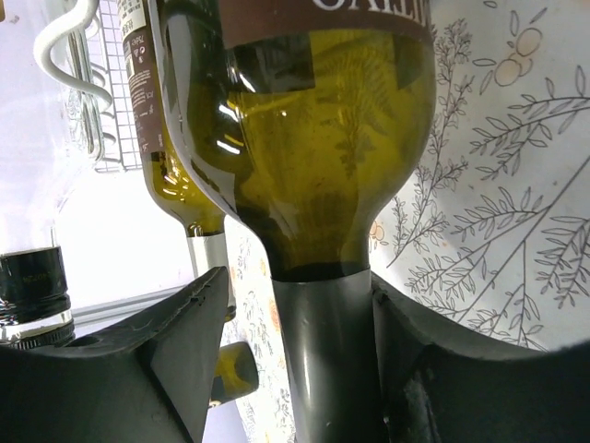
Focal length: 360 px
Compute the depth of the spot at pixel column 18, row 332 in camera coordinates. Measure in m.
~0.15 m

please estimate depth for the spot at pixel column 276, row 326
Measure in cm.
~39 cm

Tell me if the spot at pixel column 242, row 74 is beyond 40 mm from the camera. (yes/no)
yes

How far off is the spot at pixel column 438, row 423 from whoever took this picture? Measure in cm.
~7 cm

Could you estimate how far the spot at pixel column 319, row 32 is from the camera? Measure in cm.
~8 cm

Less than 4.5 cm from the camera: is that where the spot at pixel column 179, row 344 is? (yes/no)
no

